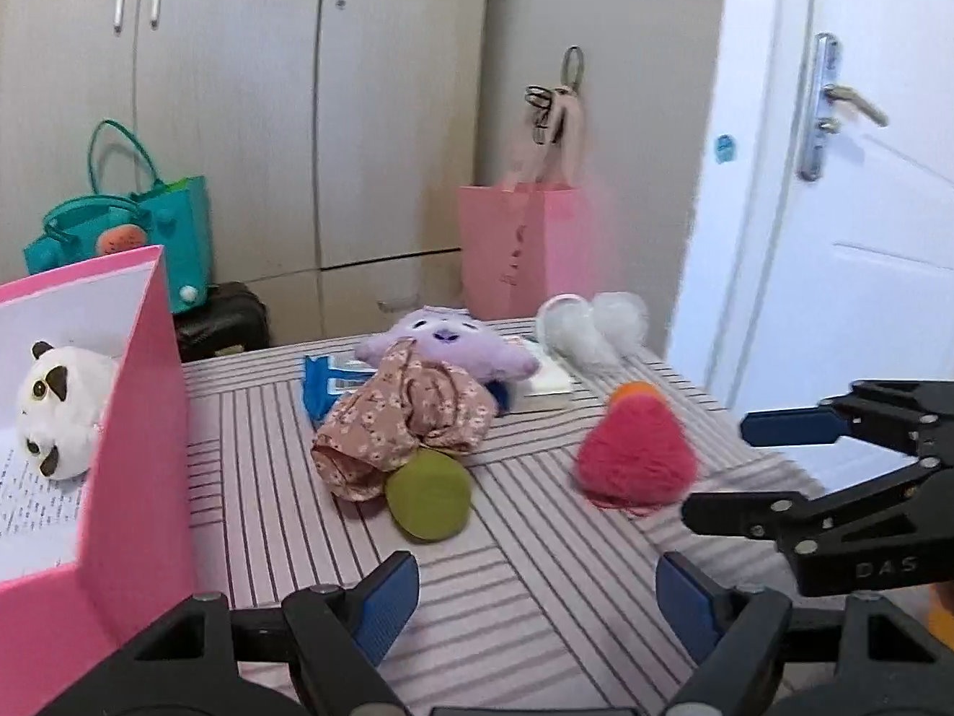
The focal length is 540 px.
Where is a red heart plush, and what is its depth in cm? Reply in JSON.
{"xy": [639, 457], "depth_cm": 26.7}
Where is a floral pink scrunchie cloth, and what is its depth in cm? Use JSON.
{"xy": [414, 402], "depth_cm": 22.8}
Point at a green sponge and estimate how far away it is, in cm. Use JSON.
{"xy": [430, 489], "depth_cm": 23.4}
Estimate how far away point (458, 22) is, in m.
0.853
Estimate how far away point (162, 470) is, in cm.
18.8
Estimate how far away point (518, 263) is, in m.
0.826
